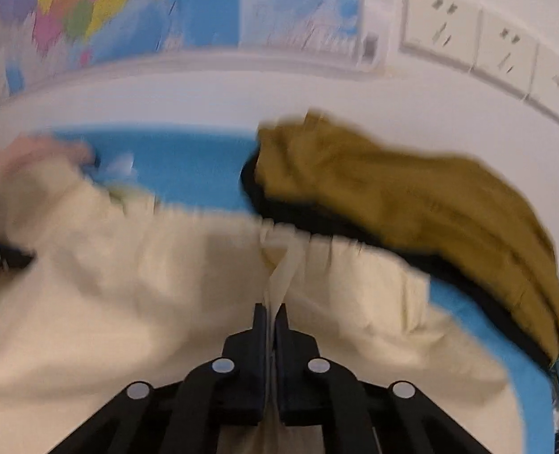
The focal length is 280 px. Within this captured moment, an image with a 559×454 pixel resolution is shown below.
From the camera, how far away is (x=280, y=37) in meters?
0.25

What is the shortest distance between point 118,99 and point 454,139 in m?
0.46

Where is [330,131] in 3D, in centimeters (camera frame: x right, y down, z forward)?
(5.4, -10.1, 27.6)

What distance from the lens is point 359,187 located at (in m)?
0.22

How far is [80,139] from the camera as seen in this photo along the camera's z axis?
377 millimetres

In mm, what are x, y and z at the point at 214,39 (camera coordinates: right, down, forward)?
(-74, -224, 266)

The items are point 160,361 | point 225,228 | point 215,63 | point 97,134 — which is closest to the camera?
point 160,361

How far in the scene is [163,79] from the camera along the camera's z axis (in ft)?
1.00

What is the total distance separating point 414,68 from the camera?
0.23 m

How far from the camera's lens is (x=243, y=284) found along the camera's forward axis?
151 millimetres

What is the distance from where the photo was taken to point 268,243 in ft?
0.58

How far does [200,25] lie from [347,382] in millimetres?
363

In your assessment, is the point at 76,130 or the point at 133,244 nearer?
the point at 133,244

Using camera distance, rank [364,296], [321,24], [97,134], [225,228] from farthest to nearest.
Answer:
[97,134]
[321,24]
[225,228]
[364,296]

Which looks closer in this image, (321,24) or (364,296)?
(364,296)

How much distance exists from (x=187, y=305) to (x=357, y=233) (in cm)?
13.7

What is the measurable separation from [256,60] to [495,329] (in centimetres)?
36.1

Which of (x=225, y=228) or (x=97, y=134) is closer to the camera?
(x=225, y=228)

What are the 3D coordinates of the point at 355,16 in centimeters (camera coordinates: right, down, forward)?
(8.2, -22.2, 21.9)

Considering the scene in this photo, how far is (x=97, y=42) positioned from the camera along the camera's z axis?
0.926 feet

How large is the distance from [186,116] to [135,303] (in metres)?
0.27

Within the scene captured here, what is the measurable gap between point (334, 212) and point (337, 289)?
3.25 inches

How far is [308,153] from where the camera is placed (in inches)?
10.29
